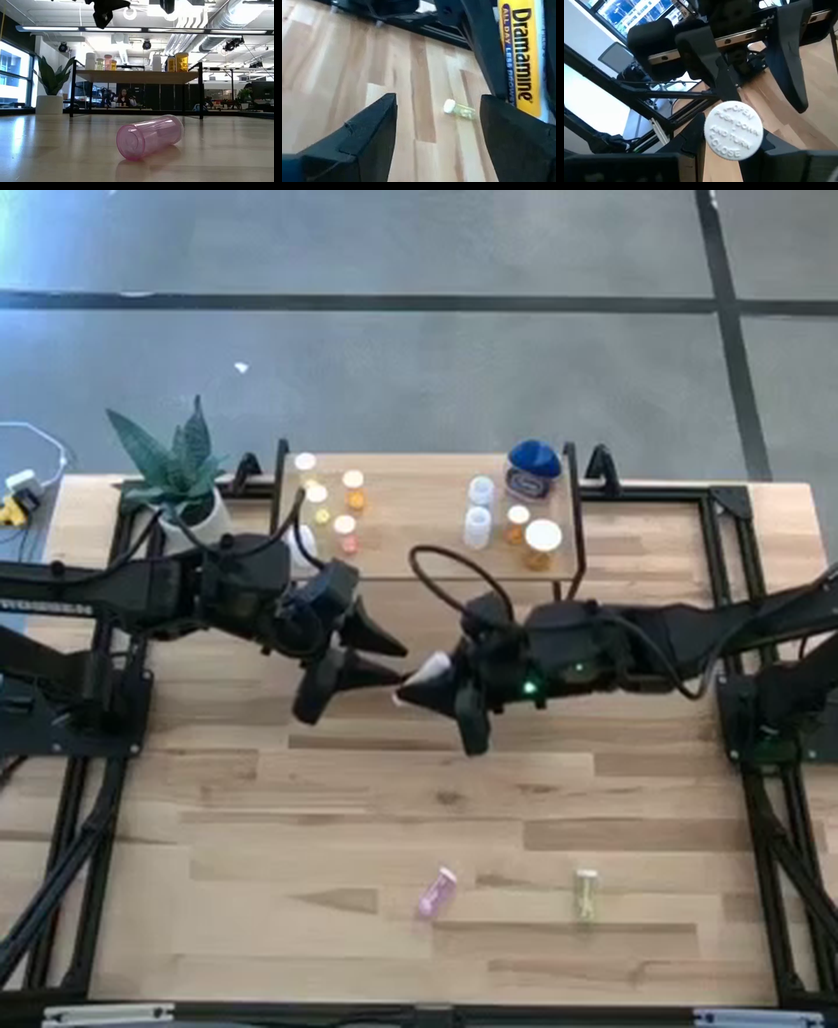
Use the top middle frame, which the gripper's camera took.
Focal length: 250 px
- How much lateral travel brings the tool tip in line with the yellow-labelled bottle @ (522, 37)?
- Right by 3.1 cm.
